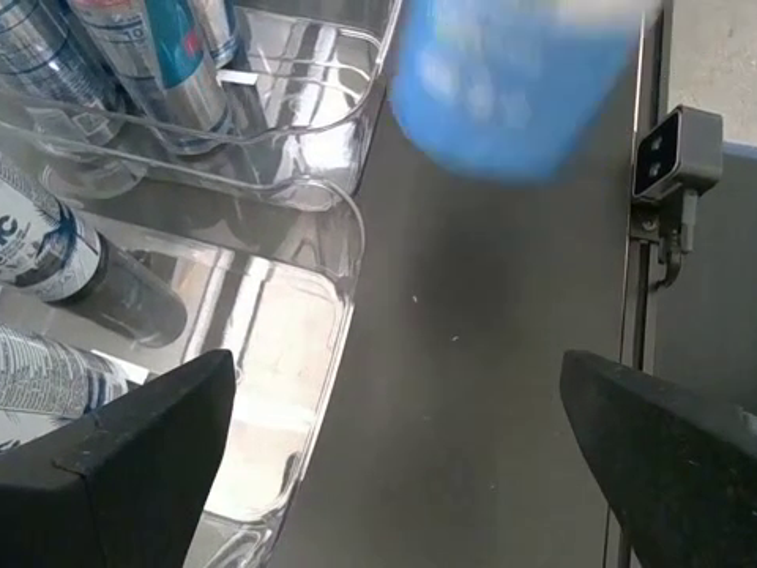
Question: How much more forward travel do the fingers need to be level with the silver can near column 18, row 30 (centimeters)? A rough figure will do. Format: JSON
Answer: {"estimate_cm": 19}

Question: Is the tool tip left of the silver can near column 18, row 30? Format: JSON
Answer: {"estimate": false}

